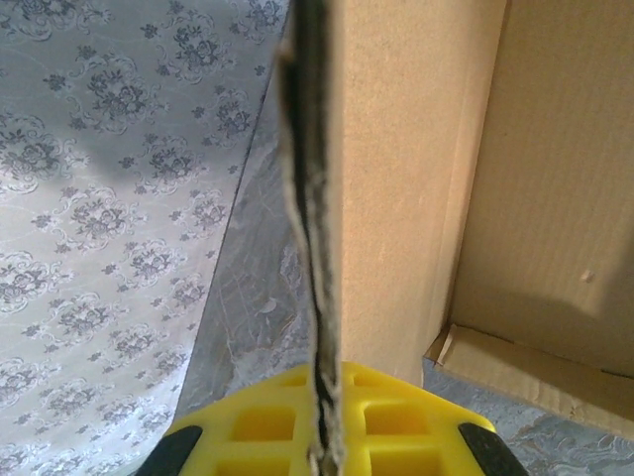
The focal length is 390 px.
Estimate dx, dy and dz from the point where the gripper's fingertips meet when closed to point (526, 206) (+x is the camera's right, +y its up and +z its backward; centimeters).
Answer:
(13.2, 5.6, -15.8)

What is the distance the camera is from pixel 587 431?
290 mm

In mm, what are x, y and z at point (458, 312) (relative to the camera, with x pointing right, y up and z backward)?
(107, -58, -306)

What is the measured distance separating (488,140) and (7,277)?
396mm

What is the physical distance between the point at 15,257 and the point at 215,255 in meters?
0.222

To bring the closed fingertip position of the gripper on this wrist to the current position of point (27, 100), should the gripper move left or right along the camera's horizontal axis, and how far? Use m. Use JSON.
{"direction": "left", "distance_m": 0.217}

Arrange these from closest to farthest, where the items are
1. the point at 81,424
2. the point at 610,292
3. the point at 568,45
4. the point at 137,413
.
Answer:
the point at 568,45 < the point at 610,292 < the point at 81,424 < the point at 137,413

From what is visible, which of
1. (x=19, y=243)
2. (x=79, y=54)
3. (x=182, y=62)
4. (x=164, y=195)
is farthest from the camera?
(x=164, y=195)

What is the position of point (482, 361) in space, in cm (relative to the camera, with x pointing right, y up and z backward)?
(11.7, -8.9, -28.1)

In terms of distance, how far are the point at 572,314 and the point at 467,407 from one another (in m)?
0.133

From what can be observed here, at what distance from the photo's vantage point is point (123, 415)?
20.53 inches

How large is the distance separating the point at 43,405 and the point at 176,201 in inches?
10.33

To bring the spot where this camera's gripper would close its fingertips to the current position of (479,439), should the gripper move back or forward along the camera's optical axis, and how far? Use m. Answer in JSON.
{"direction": "back", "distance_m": 0.035}

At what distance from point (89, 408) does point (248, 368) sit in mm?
194

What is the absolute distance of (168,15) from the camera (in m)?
0.328

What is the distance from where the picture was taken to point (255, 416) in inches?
2.77

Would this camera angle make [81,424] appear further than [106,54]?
Yes

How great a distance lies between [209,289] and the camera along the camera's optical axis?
0.535 m

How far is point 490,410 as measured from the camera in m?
0.330

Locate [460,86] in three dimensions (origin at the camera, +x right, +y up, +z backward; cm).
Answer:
(6.6, 7.2, -18.4)

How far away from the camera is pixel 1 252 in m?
0.316

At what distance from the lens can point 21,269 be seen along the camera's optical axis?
1.094ft

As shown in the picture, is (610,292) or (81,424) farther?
(81,424)

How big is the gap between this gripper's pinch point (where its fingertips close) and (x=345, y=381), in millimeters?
14

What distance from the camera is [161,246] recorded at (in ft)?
1.441

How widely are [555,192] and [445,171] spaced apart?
0.092m

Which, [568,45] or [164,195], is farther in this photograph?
[164,195]
